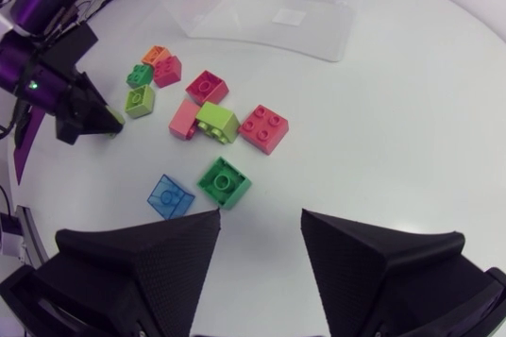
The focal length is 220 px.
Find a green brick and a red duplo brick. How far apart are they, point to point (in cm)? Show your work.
Green brick: pixel (225, 183), depth ~ 17.7 cm
Red duplo brick: pixel (264, 127), depth ~ 18.2 cm
Difference across the image ~ 5.8 cm
Depth difference = 18.2 - 17.7 = 0.5 cm
Total distance = sqrt(difference across the image**2 + depth difference**2) = sqrt(5.8**2 + 0.5**2) = 5.8 cm
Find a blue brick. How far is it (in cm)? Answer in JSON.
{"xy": [170, 199], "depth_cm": 17.3}
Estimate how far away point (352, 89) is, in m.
0.202
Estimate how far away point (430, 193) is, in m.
0.156
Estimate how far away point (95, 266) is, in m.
0.041
